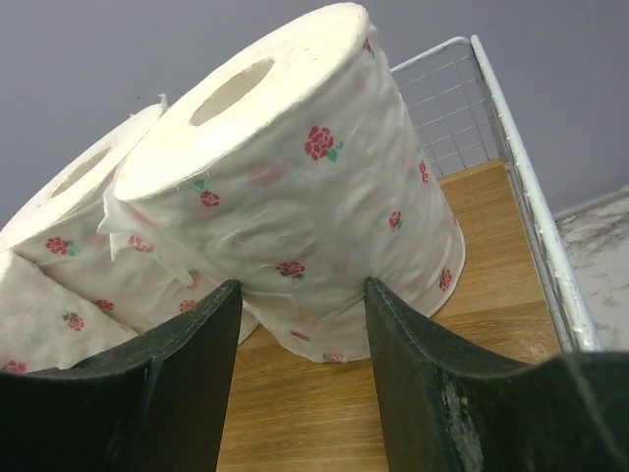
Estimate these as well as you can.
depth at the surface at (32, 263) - 16cm.
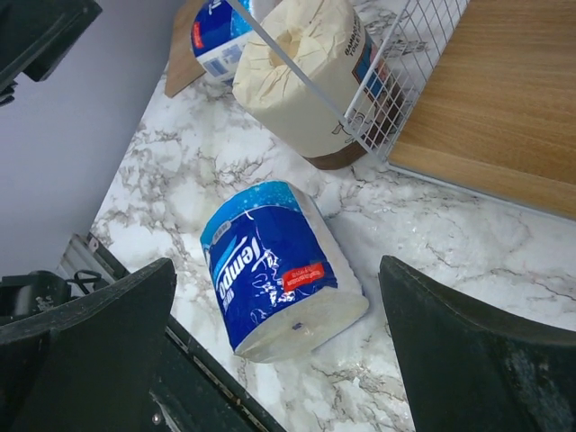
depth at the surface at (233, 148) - 48cm.
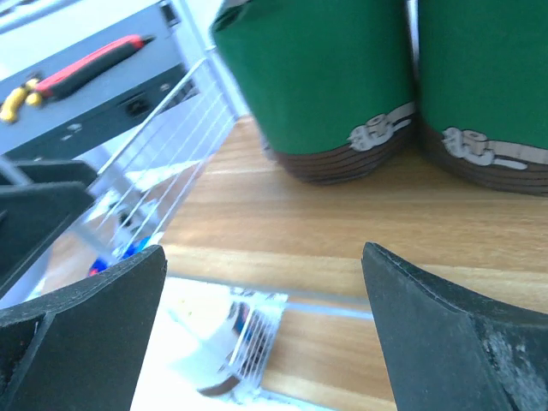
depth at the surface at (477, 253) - 16cm.
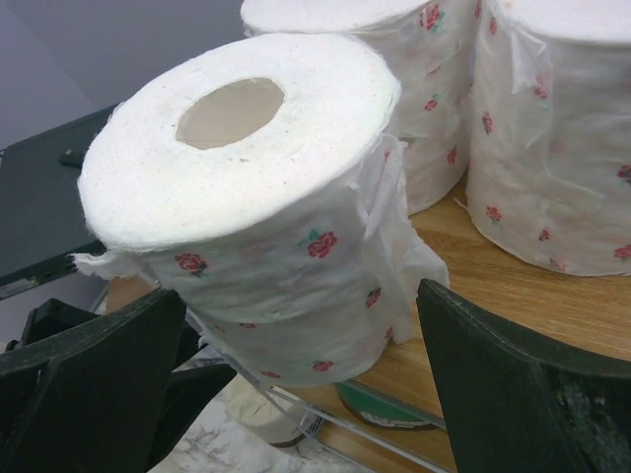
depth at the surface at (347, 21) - 15cm.
